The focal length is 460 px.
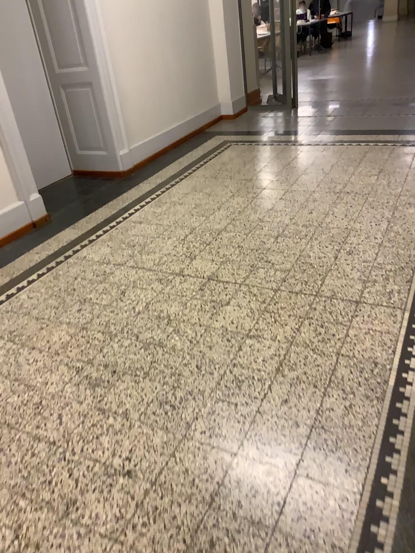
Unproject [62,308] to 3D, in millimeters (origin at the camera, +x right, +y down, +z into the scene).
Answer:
(-775, 207, 2477)

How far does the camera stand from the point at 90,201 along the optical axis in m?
4.00

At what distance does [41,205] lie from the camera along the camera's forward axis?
367cm

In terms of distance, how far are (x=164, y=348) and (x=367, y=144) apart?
3428 millimetres

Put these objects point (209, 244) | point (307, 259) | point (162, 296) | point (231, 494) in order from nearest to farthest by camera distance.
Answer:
point (231, 494) < point (162, 296) < point (307, 259) < point (209, 244)

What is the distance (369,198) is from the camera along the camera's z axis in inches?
131

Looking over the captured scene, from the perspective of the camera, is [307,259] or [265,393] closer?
[265,393]

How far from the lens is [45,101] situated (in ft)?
14.3

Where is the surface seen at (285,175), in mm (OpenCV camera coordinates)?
(686, -832, 4000)

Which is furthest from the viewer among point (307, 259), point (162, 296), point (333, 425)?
point (307, 259)

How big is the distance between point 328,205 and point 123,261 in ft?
5.00

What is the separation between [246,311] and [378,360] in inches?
26.3

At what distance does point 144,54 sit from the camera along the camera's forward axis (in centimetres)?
464

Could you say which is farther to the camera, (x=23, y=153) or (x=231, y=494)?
(x=23, y=153)

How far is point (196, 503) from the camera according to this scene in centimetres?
139

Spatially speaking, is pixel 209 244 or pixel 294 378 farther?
pixel 209 244

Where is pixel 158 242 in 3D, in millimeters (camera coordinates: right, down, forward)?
(-328, -192, 3090)

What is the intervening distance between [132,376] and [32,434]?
0.44 meters

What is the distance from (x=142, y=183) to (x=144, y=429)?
2928 millimetres

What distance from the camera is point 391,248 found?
263 cm

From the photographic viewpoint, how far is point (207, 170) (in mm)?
4355

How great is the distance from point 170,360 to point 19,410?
0.63m

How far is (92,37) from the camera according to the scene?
4.00 meters
